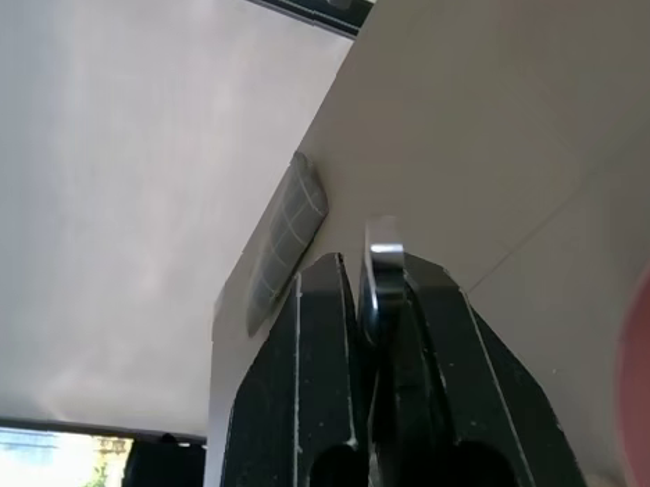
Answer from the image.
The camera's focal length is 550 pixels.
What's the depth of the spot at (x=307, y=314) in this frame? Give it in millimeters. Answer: 73
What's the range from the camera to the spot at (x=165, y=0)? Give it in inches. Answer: 29.9
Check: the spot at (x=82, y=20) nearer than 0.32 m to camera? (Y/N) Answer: N.
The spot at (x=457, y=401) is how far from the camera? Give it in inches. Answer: 2.4
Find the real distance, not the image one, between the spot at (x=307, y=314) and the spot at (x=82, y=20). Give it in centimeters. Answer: 84.1
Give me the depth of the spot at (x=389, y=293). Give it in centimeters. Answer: 7.2
